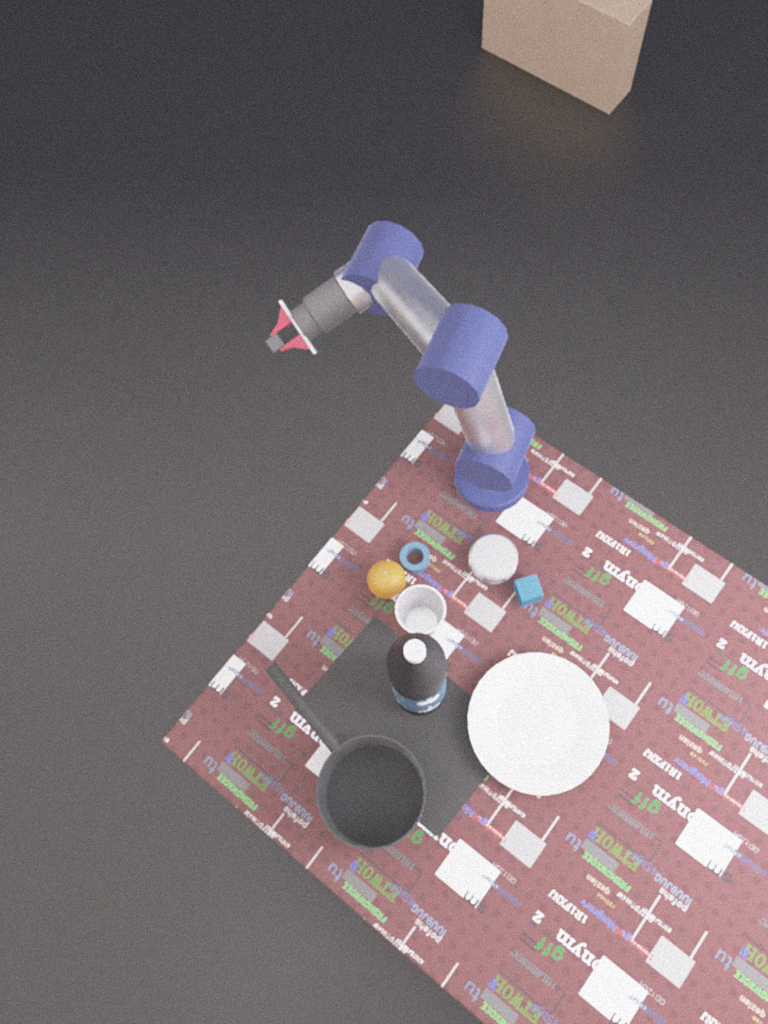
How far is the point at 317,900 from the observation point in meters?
2.16

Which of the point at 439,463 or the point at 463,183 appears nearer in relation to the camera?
the point at 439,463

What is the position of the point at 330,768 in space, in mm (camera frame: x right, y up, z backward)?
(-86, -415, -1466)

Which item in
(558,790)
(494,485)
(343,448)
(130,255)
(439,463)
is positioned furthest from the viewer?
(130,255)

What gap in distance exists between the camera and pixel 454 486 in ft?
5.47

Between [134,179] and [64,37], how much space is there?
71.7cm

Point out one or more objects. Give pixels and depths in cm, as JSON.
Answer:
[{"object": "pot", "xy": [362, 781], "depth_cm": 148.7}, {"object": "bottle", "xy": [417, 673], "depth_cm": 127.9}]

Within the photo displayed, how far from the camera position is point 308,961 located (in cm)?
211.0

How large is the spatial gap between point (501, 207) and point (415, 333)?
1.68 meters

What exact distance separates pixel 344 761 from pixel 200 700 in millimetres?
270

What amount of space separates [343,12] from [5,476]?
6.508 feet

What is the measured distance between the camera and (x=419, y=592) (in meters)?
1.53

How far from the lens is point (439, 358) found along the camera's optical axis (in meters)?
1.26

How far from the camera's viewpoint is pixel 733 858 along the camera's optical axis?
1.42 meters

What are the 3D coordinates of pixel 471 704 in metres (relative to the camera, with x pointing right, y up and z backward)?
(0.145, -0.318, -1.500)

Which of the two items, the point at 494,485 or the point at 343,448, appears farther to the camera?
the point at 343,448

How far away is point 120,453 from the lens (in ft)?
8.57

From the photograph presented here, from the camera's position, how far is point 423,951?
1.40 metres
